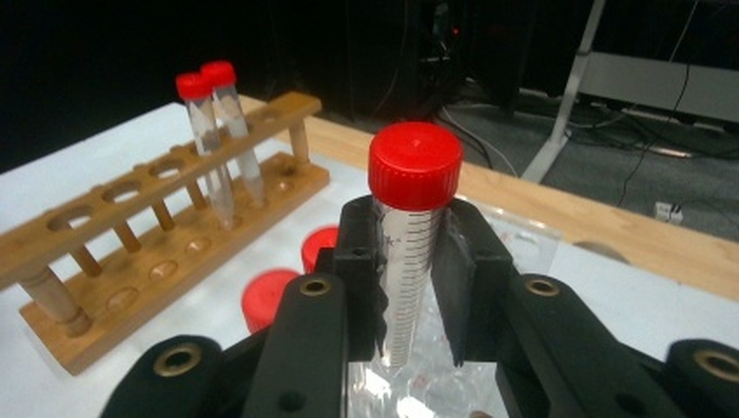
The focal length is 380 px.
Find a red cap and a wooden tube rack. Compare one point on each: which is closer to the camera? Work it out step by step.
Red cap: pixel (413, 147), depth ≈ 7.2 cm
Wooden tube rack: pixel (88, 309), depth ≈ 24.6 cm
Compare the depths: 7.2 < 24.6
Closer: red cap
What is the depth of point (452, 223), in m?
0.083
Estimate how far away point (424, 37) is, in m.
1.596
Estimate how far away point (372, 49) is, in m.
1.425
